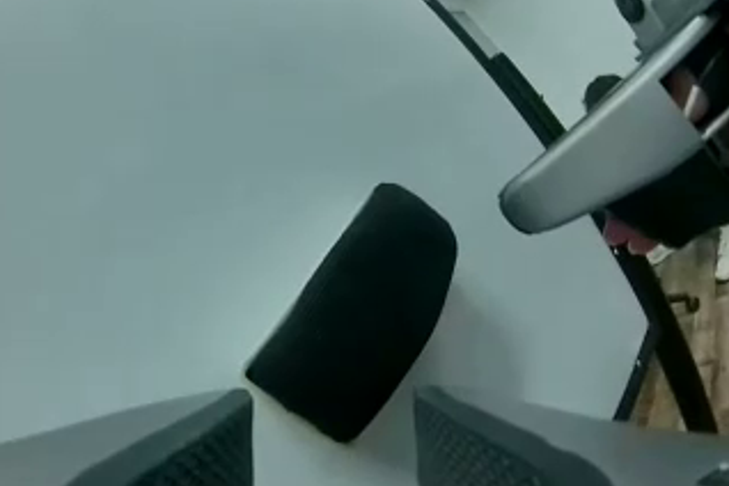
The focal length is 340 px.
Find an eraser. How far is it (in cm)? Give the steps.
Location: (356, 312)
Edge pixels: (314, 275), (420, 351)
Span in the image = √((420 - 314)² + (351 - 275)²) = 130 px
Actual span ≈ 5.2 cm
Distance = focal length · actual span / span in the image = 340 · 5.2 / 130 = 13.6 cm
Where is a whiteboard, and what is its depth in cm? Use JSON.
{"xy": [19, 161], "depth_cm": 12.8}
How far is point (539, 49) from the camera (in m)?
2.614
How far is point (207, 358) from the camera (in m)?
0.132
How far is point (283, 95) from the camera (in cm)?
19.9
